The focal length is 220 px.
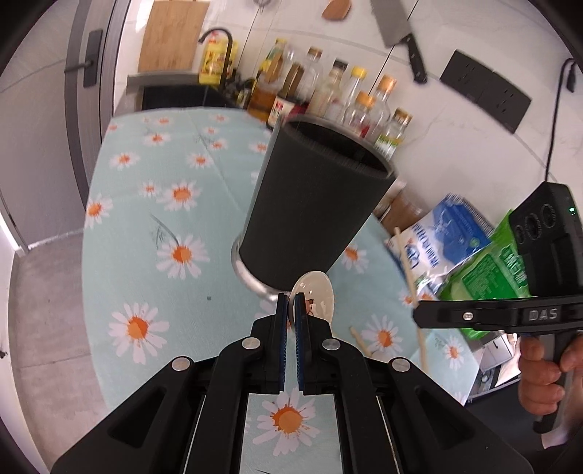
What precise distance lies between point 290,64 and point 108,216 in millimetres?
563

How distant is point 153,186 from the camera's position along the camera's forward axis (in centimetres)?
28.1

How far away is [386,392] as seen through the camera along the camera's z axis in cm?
6.1

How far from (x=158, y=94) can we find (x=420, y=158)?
0.992m

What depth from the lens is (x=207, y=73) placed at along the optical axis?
735 millimetres

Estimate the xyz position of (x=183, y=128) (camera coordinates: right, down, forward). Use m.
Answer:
(-0.250, -0.264, 0.422)

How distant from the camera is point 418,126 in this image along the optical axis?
0.349 m

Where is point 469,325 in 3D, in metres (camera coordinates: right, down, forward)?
(0.116, 0.053, 0.107)

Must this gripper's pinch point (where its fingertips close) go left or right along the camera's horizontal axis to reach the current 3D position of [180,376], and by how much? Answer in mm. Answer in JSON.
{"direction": "left", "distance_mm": 37}

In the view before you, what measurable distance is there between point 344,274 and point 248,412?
0.209m

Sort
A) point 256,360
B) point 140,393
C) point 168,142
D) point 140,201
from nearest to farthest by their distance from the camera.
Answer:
point 140,393
point 256,360
point 140,201
point 168,142

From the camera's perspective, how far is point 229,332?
19.7 cm

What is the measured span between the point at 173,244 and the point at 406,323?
32.2cm

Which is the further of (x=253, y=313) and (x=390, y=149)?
(x=390, y=149)

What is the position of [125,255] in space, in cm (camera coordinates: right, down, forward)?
(-18.7, 1.3, 20.1)

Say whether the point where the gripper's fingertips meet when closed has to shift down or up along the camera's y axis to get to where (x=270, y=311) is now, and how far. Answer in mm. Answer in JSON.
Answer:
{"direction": "down", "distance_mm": 36}

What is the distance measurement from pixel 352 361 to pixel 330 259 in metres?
0.145

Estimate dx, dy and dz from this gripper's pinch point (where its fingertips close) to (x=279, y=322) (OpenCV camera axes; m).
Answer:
(-0.006, -0.001, -0.037)

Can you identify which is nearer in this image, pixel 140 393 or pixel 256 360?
pixel 140 393

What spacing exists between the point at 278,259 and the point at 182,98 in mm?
982

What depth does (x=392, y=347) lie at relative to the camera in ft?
0.798

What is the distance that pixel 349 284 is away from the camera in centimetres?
28.9

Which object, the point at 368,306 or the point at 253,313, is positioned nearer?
the point at 253,313

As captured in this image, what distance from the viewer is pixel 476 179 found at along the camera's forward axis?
28.7cm

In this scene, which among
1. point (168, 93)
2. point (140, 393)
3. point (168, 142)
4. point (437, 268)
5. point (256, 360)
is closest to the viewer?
point (140, 393)

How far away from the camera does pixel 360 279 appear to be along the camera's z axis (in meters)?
0.301

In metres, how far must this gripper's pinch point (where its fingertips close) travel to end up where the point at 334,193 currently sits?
0.075
